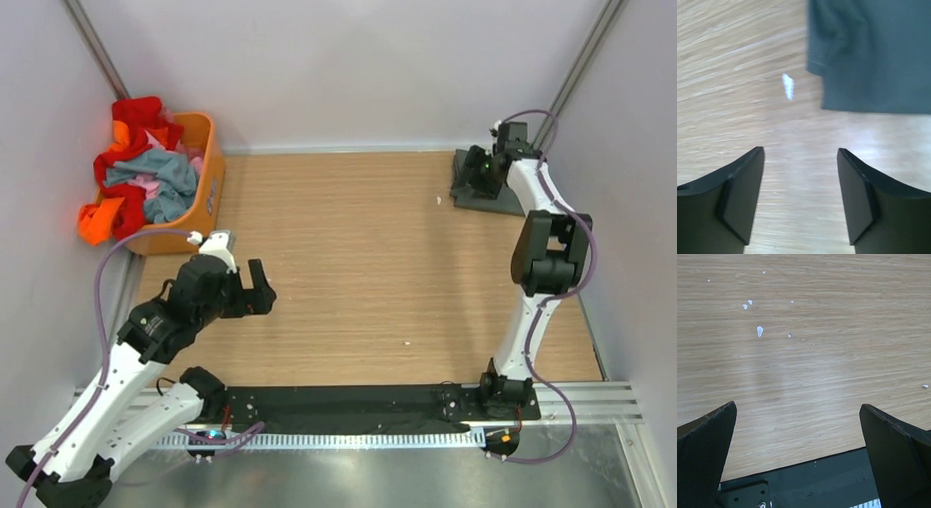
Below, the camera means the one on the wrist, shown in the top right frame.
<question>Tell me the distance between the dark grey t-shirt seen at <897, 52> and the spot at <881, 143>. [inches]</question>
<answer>Looks like 3.5 in.</answer>
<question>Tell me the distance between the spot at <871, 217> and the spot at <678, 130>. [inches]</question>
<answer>Looks like 13.0 in.</answer>
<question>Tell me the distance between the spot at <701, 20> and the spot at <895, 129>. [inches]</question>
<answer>Looks like 10.0 in.</answer>
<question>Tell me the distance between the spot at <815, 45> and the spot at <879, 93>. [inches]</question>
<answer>Looks like 3.1 in.</answer>
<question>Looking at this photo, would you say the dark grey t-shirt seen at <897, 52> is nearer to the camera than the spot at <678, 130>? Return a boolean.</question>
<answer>True</answer>
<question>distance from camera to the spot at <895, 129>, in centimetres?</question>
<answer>About 20.7 cm from the camera.</answer>
